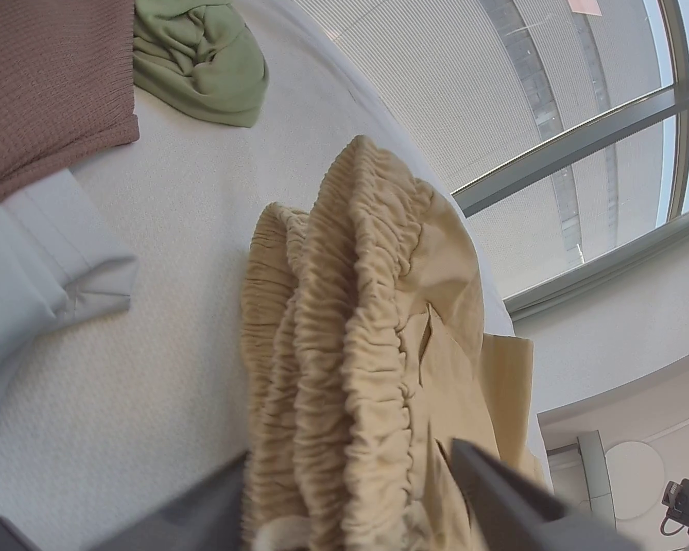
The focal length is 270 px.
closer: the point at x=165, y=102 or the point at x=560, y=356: the point at x=165, y=102
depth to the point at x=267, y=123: 16.8 cm
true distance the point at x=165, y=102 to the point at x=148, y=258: 8.9 cm
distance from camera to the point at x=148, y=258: 7.7 cm
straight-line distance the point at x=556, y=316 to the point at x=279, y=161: 220.8 cm
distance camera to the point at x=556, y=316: 162.6 cm
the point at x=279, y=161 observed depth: 15.9 cm
